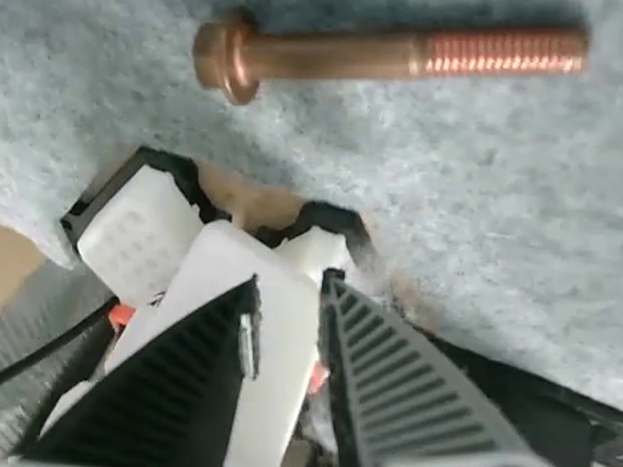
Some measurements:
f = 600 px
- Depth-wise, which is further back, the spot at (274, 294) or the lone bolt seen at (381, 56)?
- The spot at (274, 294).
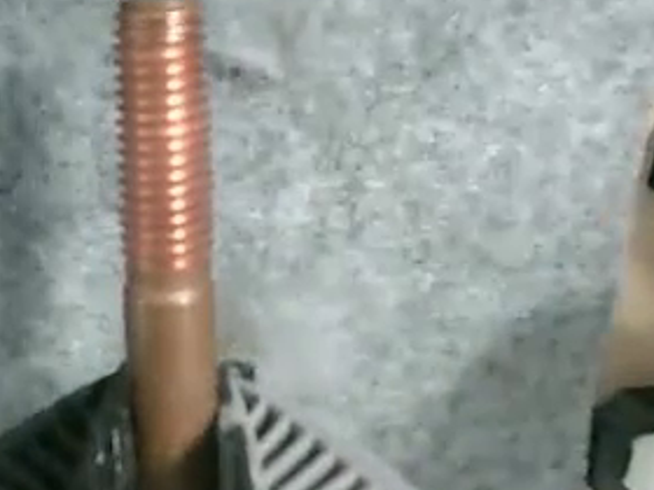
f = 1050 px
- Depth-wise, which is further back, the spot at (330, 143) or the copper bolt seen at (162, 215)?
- The spot at (330, 143).
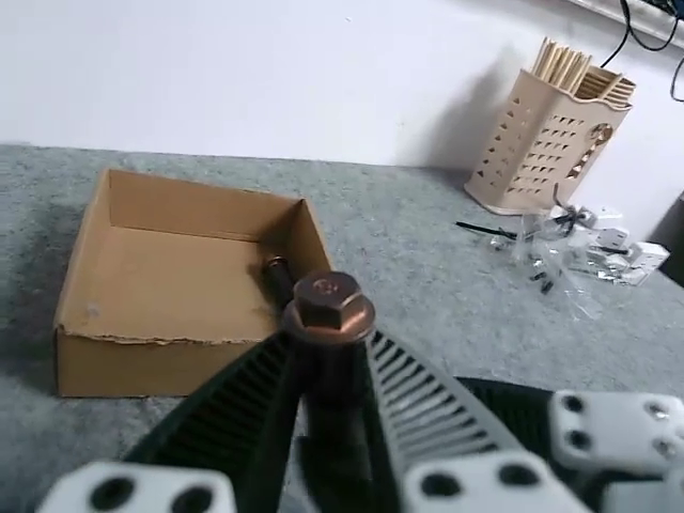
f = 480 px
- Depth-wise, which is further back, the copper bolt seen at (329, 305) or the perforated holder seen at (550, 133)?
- The perforated holder.
